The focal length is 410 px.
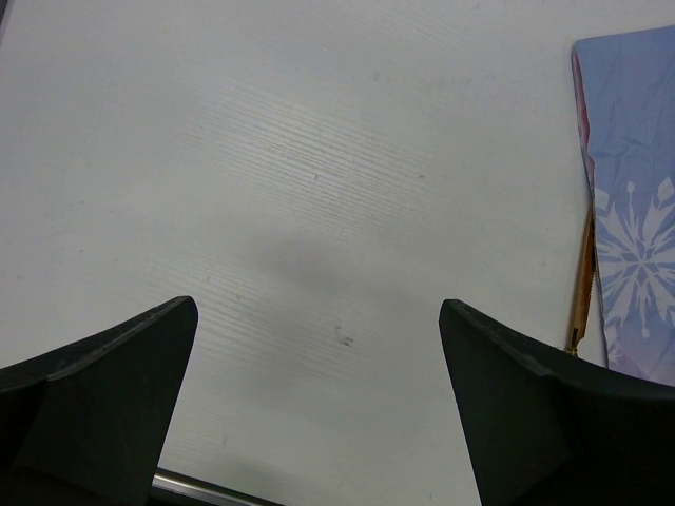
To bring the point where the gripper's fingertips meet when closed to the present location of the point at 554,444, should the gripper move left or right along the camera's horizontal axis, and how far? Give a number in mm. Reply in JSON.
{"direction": "right", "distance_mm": 46}

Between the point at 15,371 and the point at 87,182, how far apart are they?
23.5cm

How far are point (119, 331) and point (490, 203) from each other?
261 millimetres

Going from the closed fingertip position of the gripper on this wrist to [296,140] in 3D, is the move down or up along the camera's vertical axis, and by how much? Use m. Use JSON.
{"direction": "up", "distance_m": 0.099}

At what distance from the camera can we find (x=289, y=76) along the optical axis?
279 millimetres

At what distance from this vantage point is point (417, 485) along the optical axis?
31.5 cm

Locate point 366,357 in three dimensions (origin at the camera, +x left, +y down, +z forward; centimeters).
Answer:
(-2.4, 7.2, 30.3)

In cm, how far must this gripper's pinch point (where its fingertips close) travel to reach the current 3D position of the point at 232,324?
16.2

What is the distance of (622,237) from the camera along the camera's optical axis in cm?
30.1

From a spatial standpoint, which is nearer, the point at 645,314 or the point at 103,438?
the point at 103,438

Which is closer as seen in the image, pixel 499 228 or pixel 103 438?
pixel 103 438

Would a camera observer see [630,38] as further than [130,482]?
Yes

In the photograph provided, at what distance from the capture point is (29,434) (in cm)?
6.8

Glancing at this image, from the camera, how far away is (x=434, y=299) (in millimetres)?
301

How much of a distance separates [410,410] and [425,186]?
0.17 m

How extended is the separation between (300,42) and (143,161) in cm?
13.3

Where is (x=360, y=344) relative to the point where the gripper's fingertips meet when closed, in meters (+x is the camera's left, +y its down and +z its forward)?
(-0.025, 0.045, 0.152)

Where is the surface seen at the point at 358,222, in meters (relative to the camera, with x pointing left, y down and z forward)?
(-0.017, -0.026, 0.292)

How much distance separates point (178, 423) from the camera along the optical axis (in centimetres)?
30.0

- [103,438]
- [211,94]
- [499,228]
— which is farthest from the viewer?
[499,228]

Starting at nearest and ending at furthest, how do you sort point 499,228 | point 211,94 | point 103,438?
point 103,438 → point 211,94 → point 499,228

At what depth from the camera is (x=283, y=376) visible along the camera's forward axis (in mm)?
300

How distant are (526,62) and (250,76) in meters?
0.19

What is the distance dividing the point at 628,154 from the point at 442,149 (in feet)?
0.45

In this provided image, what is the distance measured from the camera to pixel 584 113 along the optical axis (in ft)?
0.96

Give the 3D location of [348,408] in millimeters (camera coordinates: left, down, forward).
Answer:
(-11, 111, 306)

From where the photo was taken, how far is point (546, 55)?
28.8 cm
